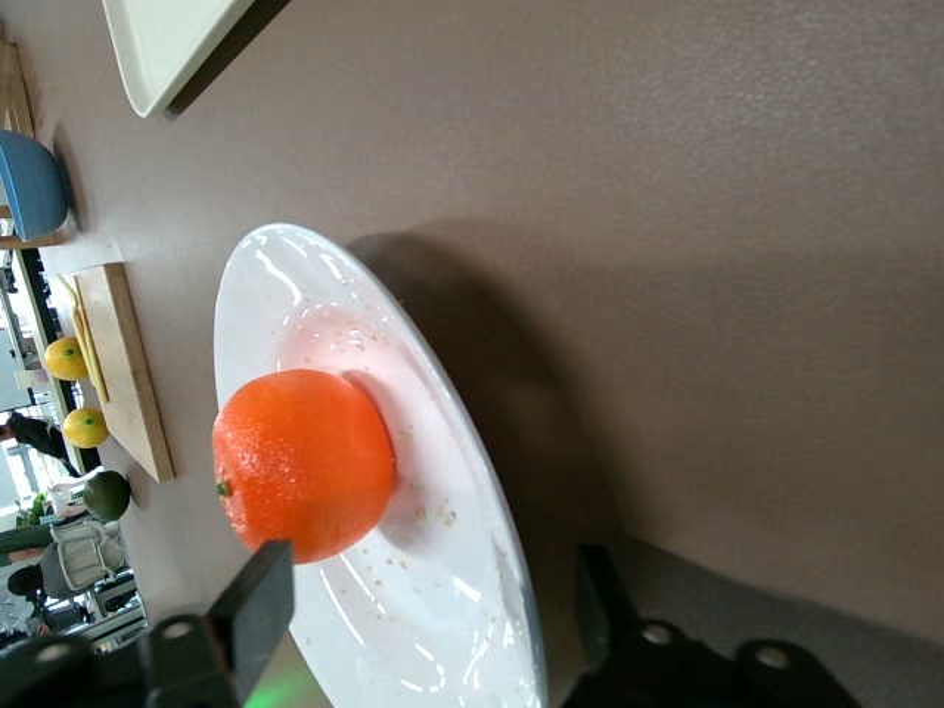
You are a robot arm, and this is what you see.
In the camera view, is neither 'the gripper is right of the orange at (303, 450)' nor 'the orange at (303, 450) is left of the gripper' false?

yes

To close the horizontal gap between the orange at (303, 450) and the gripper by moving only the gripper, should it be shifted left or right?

left

